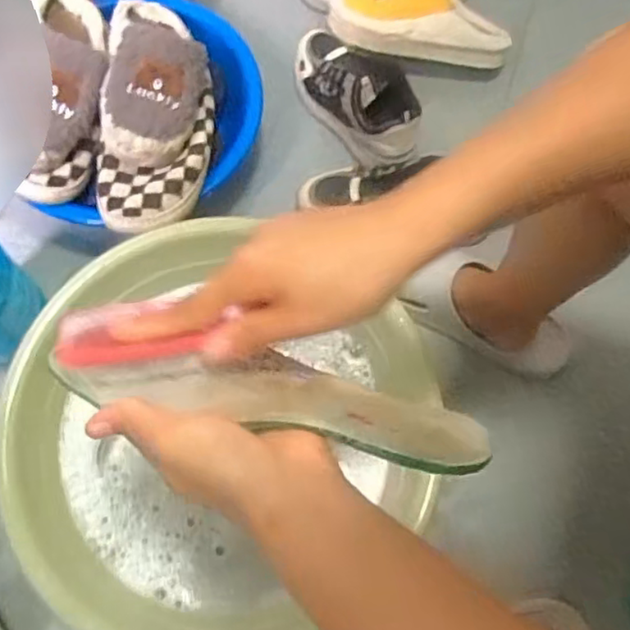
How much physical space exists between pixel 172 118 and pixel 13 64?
22.2 cm

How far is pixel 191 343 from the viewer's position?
1.111ft

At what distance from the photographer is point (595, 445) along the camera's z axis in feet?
2.588

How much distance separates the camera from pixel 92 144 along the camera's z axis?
2.374ft

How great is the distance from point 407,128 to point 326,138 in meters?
0.136

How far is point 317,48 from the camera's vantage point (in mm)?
847

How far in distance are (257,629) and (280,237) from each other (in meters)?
0.402

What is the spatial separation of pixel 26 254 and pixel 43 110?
183 mm

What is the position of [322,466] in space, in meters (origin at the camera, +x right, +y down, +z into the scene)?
(0.002, 0.067, 0.296)

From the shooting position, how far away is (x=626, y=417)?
787 mm

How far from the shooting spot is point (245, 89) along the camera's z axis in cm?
83.1

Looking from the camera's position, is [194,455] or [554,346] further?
[554,346]

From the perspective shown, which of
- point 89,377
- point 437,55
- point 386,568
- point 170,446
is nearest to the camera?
point 386,568

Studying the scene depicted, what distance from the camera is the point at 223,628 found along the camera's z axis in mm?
569

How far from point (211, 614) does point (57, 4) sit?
67.9cm

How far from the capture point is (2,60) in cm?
71.8

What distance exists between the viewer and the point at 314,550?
0.272m

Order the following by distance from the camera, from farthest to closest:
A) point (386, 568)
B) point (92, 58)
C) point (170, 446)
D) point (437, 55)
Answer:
point (437, 55) → point (92, 58) → point (170, 446) → point (386, 568)

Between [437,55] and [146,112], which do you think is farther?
[437,55]

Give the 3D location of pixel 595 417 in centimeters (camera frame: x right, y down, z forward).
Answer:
(32.8, 11.7, 79.3)

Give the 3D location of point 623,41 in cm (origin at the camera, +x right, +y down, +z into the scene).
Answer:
(15.1, -13.7, 32.3)

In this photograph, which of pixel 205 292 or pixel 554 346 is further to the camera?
pixel 554 346

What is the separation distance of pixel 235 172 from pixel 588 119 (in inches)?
21.86
